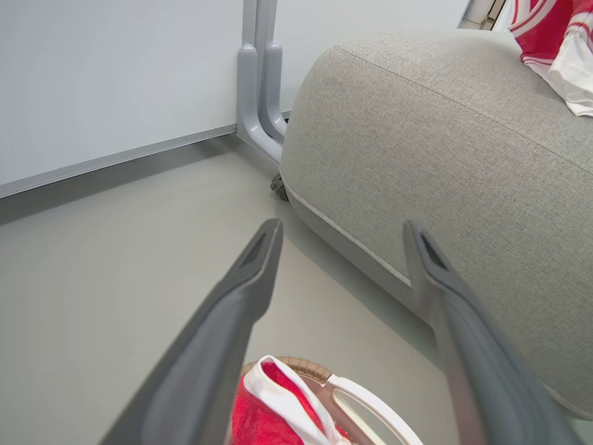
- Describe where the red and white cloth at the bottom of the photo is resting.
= The red and white cloth is in a basket.
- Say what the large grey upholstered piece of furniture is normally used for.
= sitting on
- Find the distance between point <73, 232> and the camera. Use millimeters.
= 491
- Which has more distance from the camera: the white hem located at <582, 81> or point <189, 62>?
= point <189, 62>
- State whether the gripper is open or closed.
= The gripper is open.
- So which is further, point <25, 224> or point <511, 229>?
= point <25, 224>
